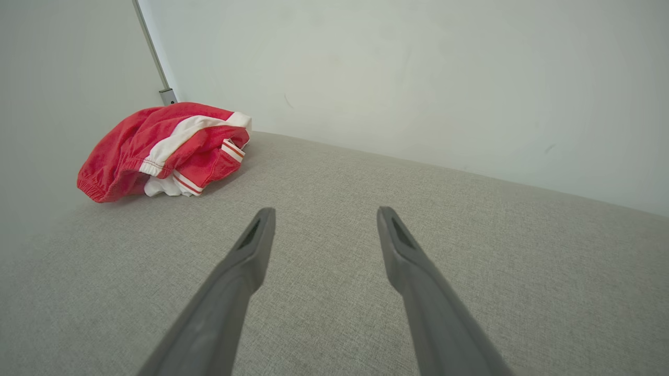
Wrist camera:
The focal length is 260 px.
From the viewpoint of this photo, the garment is 0.296 m away.
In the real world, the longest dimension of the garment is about 0.208 m.
